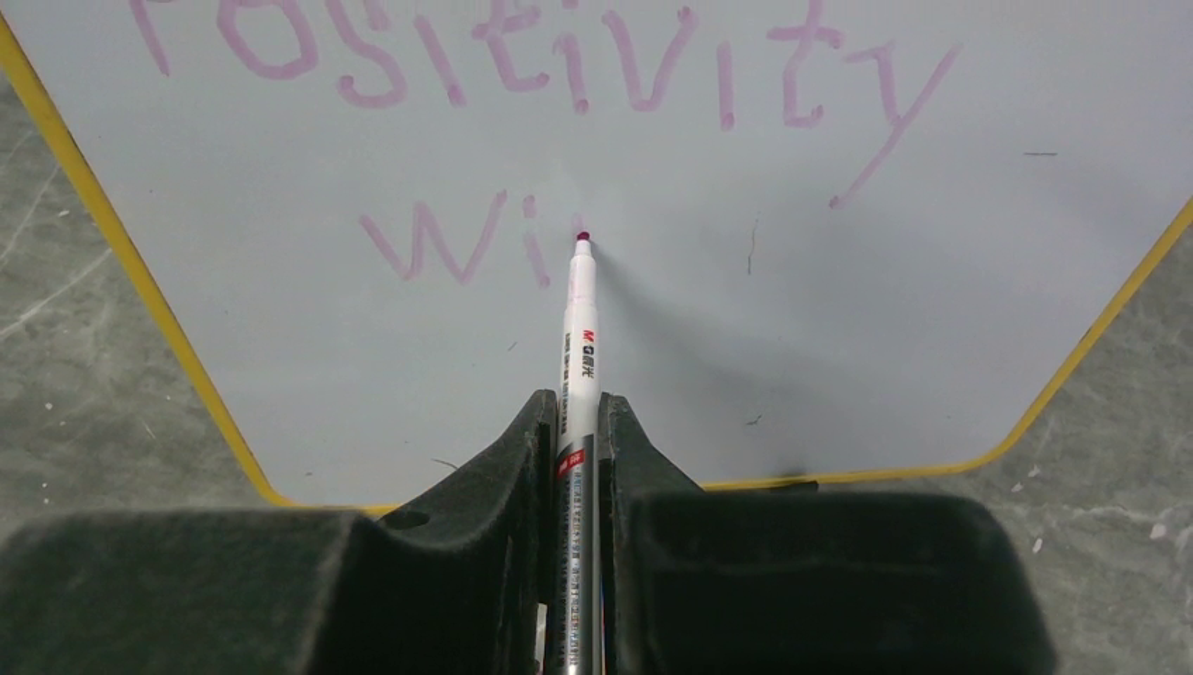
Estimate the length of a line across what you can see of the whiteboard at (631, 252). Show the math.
Physical size ≈ 32.5 cm
Edges: (139, 252), (1155, 252)
Size in the image = 1155 - 139 = 1016 px
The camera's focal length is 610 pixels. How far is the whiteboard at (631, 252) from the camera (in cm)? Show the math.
Distance from the camera = focal length × physical size / size in the image = 610 × 32.5 / 1016 = 19.5 cm
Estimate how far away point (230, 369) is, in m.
0.211
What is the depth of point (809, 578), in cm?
3.3
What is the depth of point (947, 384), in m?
0.249
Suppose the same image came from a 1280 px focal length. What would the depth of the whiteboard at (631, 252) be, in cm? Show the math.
Distance from the camera = focal length × physical size / size in the image = 1280 × 32.5 / 1016 = 40.9 cm
